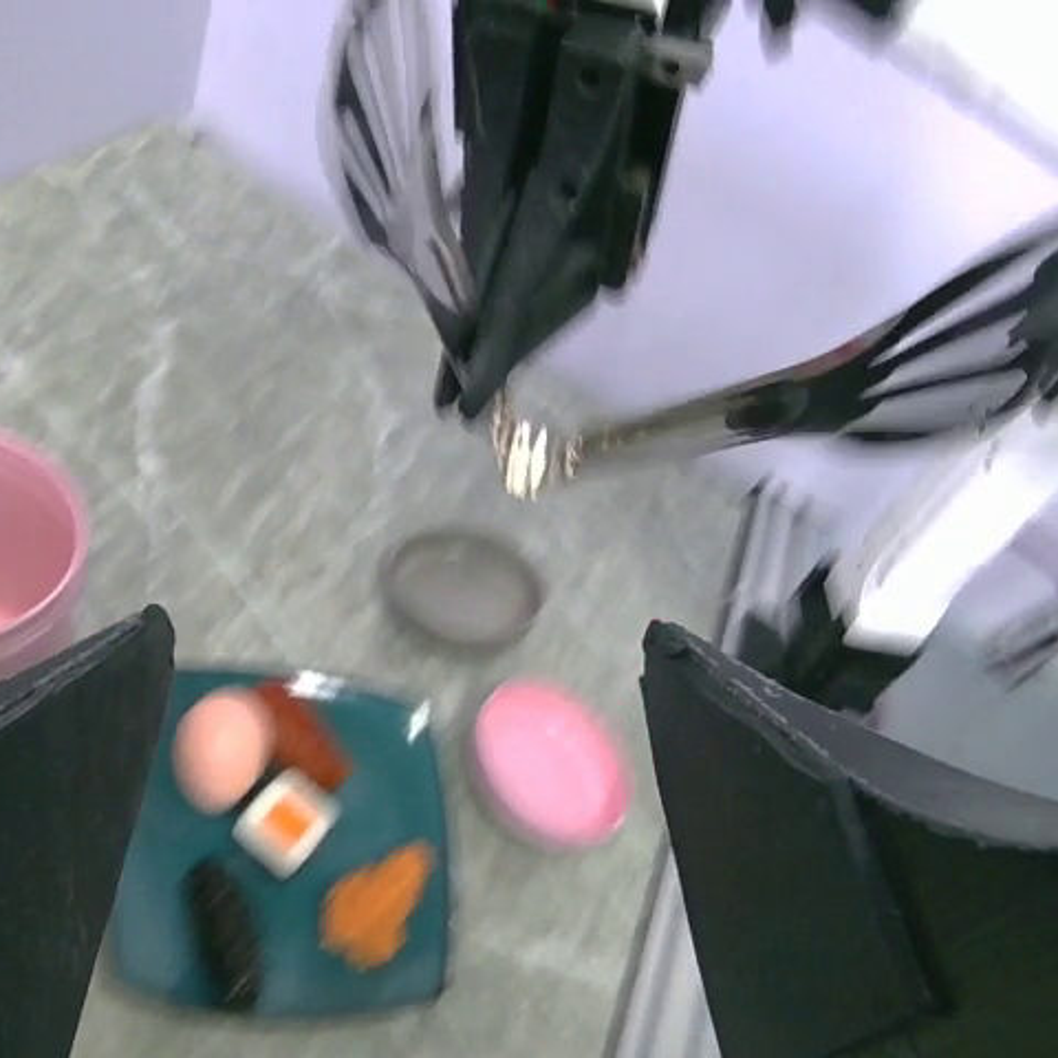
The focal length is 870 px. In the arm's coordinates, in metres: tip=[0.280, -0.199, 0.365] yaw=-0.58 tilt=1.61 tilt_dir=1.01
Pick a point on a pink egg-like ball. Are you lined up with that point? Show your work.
Pink egg-like ball: at (223, 743)
Where the gripper would land if lowered vertically: (144, 1043)
Gap right in the image: about 0.005 m
Gap up in the image: about 0.129 m
Image right, in the arm's axes = (cos(yaw), sin(yaw)) = (cos(-0.58), sin(-0.58)) = (0.836, -0.548)
Image up, in the arm's axes = (-sin(yaw), cos(yaw)) = (0.548, 0.836)
Move = gap right * image right + gap up * image up = 0.005 * (0.836, -0.548) + 0.129 * (0.548, 0.836) = (0.075, 0.105) m
Goal = tip + move = (0.280, -0.199) + (0.075, 0.105) = (0.355, -0.094) m
Distance to move = sqrt(0.075^2 + 0.105^2) = 0.129 m
Lined up (within 0.02 m)? 0.129 >= 0.02, so no
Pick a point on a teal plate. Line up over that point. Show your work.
Teal plate: at (389, 799)
Where the gripper would land if lowered vertically: (144, 1043)
Gap right in the image: about 0.107 m
Gap up in the image: about 0.132 m
Image right, in the arm's axes = (cos(yaw), sin(yaw)) = (cos(-0.58), sin(-0.58)) = (0.836, -0.548)
Image up, in the arm's axes = (-sin(yaw), cos(yaw)) = (0.548, 0.836)
Move = gap right * image right + gap up * image up = 0.107 * (0.836, -0.548) + 0.132 * (0.548, 0.836) = (0.162, 0.052) m
Goal = tip + move = (0.280, -0.199) + (0.162, 0.052) = (0.442, -0.147) m
Distance to move = sqrt(0.162^2 + 0.052^2) = 0.170 m
Lined up before the move (within 0.02 m)? 0.170 >= 0.02, so no
